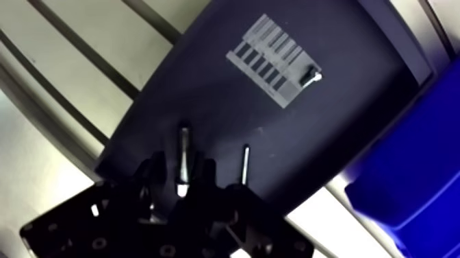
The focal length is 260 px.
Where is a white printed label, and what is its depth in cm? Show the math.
Pixel: (269, 56)
Edges: (244, 34), (303, 88)
Apparent span = √((303 - 244)² + (88 - 34)²) = 80 px
Physical span ≈ 4.9 cm
Distance from the camera = focal length · physical span / apparent span = 260 · 4.9 / 80 = 15.9 cm
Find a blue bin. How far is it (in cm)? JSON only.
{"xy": [403, 192], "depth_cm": 13.1}
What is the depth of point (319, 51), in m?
0.150
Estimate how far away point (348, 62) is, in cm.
15.1
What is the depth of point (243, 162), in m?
0.182
